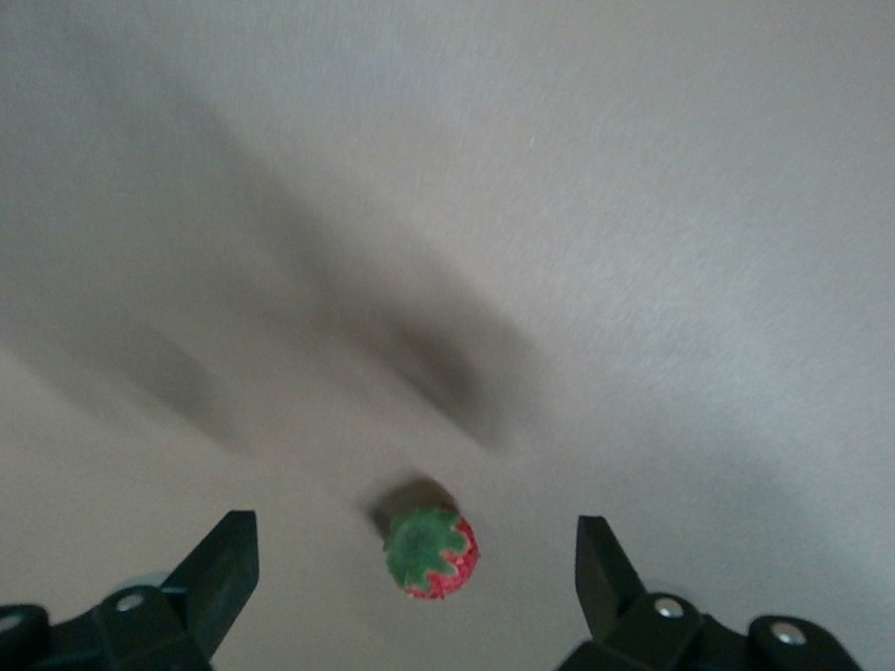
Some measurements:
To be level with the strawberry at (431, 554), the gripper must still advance 0.018 m.
